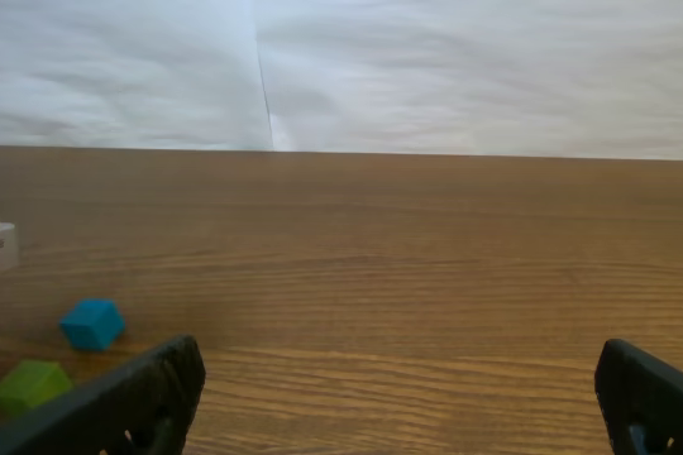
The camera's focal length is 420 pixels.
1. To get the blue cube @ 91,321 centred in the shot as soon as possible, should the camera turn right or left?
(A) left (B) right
A
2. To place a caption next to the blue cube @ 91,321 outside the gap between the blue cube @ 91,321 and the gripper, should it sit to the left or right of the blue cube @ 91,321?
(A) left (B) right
A
